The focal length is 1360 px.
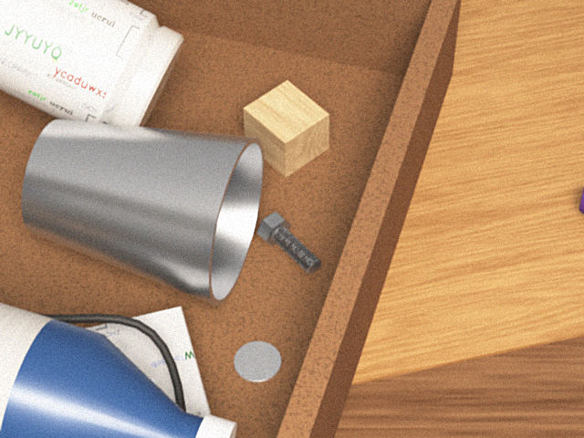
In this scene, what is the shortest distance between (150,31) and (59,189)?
104 millimetres

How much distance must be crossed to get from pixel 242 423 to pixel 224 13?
27.6cm

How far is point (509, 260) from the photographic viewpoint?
29.24 inches

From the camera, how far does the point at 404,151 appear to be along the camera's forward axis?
693mm

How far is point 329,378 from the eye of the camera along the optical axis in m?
0.611

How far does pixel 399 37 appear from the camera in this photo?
80.3 centimetres

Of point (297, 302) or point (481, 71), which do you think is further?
point (481, 71)

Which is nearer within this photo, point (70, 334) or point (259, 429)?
point (70, 334)

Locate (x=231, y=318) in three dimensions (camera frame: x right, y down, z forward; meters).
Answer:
(-0.032, 0.053, 0.716)

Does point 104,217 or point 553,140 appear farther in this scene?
point 553,140

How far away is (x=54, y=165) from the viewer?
27.01 inches

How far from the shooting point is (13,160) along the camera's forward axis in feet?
2.583

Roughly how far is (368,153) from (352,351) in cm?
15.9

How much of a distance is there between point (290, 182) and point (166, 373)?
0.525 ft

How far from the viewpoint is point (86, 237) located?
0.689 m

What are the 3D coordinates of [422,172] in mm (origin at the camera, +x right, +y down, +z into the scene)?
(75, -27, 783)

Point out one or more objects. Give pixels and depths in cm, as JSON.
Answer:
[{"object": "coin", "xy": [257, 361], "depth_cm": 69.7}, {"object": "jar", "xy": [86, 58], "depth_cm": 70.9}]

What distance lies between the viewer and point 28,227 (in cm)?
70.6
